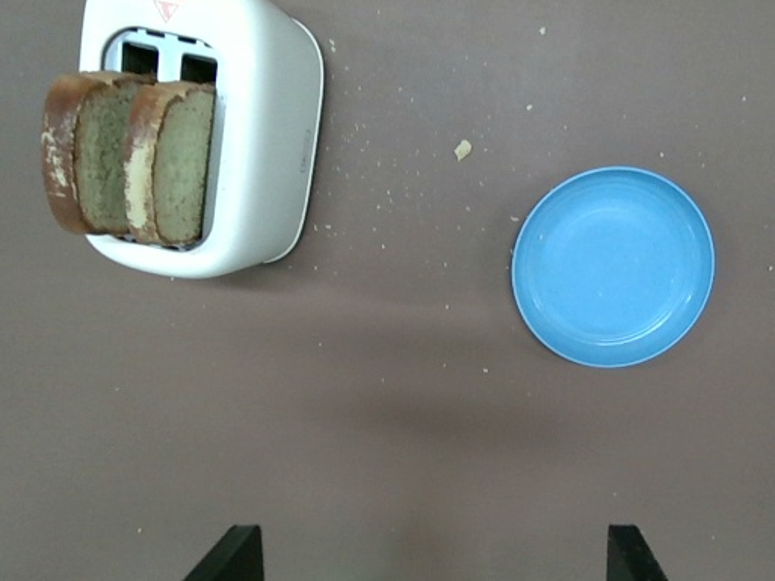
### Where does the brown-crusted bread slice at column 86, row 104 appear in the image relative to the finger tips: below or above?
In the image, the brown-crusted bread slice at column 86, row 104 is above the finger tips.

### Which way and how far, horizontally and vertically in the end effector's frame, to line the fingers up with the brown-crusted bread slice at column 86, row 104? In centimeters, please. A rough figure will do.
It's 22 centimeters to the left and 17 centimeters up in the gripper's frame.

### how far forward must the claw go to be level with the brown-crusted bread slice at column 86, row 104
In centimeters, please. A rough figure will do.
Estimated 20 centimeters.

